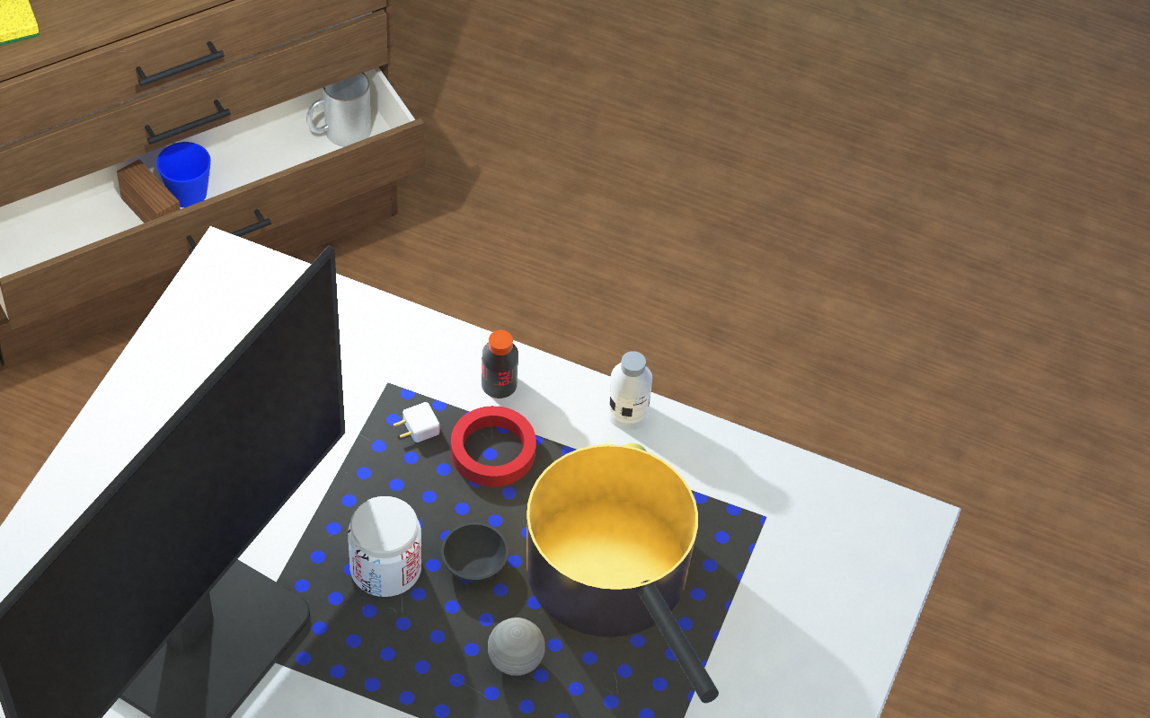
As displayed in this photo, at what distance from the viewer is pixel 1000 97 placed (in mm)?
4400

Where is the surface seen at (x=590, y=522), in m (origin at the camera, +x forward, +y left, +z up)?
(2.772, -0.019, -0.200)

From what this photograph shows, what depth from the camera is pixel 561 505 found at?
277.1cm

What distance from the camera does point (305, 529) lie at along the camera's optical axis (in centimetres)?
275.2

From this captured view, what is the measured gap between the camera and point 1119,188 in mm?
4274

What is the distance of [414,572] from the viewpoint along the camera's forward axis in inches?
105.76

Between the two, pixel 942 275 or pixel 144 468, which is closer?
pixel 144 468

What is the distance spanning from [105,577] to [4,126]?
1.332 meters

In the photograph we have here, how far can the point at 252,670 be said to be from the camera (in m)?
2.623

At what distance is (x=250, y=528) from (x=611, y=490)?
1.486ft

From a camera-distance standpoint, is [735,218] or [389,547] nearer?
[389,547]

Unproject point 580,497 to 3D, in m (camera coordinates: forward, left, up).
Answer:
(2.780, -0.007, -0.169)

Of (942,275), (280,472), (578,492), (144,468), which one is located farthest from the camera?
(942,275)

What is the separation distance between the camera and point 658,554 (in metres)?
2.750

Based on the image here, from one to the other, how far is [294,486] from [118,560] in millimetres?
360

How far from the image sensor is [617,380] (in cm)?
280.1

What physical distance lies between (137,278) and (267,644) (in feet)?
3.882
